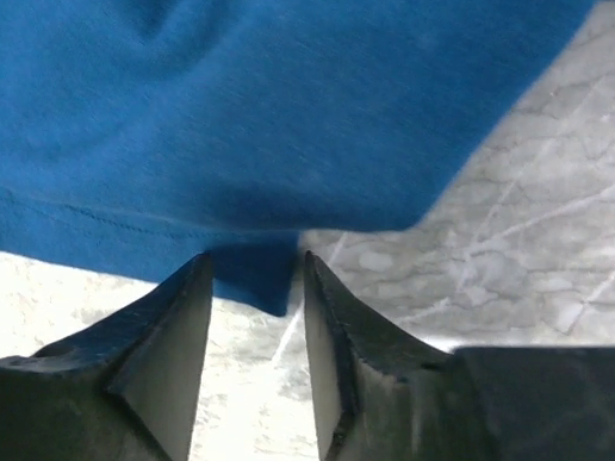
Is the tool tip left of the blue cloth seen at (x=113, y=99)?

no

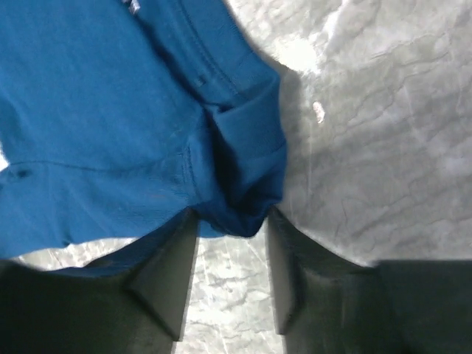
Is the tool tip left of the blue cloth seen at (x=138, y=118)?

no

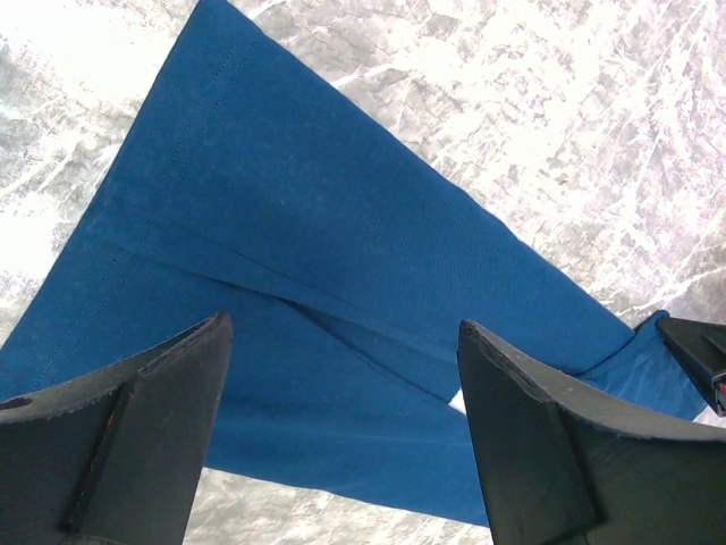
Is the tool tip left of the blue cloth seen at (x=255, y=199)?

no

